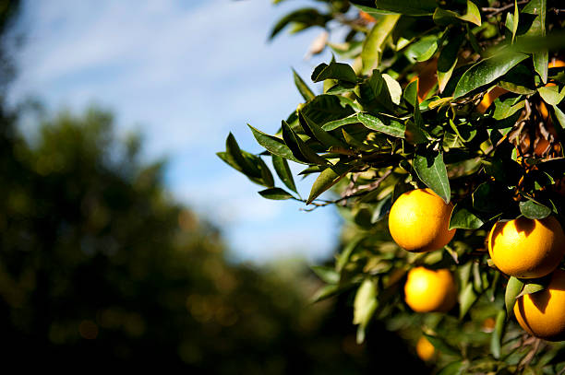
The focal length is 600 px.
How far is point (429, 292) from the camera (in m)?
0.812
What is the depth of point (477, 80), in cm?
58.7
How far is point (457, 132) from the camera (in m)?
0.620
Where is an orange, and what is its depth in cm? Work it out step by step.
Position in the image: (527, 246)
Edge pixels: (488, 249), (564, 244)
Size in the image = √((564 - 488)² + (249 - 244)²) = 76 px
Physical size ≈ 7.7 cm
Distance = focal length × physical size / size in the image = 600 × 7.7 / 76 = 60.8 cm
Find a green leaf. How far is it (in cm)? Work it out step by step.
Position in the image: (486, 72)
Edge pixels: (453, 92), (523, 53)
Size in the image = √((523 - 453)² + (92 - 53)²) = 80 px
Physical size ≈ 7.9 cm
Distance = focal length × physical size / size in the image = 600 × 7.9 / 80 = 59.2 cm
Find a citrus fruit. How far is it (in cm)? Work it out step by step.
Position in the image: (420, 221)
Edge pixels: (392, 205), (450, 240)
Size in the image = √((450 - 392)² + (240 - 205)²) = 68 px
Physical size ≈ 7.3 cm
Distance = focal length × physical size / size in the image = 600 × 7.3 / 68 = 64.4 cm
